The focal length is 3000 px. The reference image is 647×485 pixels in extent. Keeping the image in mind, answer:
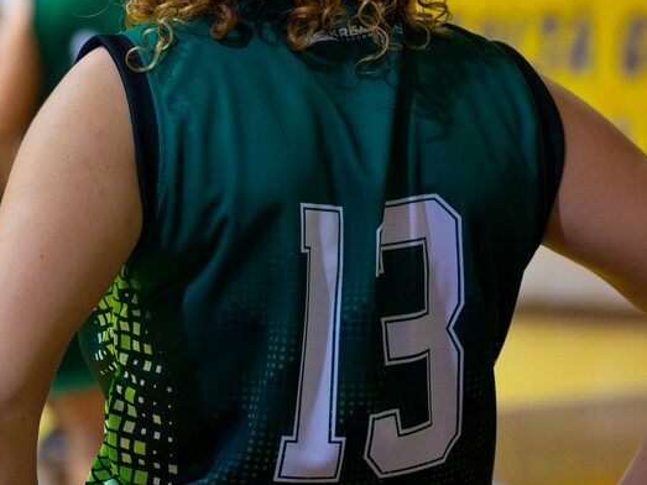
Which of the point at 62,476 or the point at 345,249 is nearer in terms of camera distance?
the point at 345,249

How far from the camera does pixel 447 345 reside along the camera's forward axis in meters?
2.22

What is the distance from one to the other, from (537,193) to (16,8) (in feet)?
11.4

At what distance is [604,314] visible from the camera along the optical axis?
53.0 feet

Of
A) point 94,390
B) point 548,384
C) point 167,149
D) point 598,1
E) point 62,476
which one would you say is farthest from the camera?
point 598,1

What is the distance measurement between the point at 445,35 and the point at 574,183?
156mm

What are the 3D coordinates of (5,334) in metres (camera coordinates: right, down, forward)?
(-0.21, 0.06, 1.99)

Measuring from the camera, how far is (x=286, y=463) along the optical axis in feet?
6.95

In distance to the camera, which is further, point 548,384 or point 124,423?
point 548,384

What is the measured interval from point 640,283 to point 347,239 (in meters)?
0.32

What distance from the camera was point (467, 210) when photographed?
2.17 meters

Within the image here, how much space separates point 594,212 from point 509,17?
1435 centimetres

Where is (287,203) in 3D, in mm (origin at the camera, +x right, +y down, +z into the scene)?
(-25, -27, 2058)

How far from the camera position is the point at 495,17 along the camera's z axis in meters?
16.6

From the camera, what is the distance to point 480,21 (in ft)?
54.7

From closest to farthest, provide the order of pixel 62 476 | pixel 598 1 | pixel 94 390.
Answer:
pixel 94 390 < pixel 62 476 < pixel 598 1

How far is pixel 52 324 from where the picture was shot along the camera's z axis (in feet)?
6.59

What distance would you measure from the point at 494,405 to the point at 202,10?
16.4 inches

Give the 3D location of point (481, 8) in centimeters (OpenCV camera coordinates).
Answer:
(88, -130, 1666)

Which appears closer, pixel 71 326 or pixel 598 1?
pixel 71 326

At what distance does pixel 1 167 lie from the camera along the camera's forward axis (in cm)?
600

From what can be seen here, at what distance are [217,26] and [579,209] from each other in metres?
0.32

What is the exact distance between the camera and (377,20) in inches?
87.6
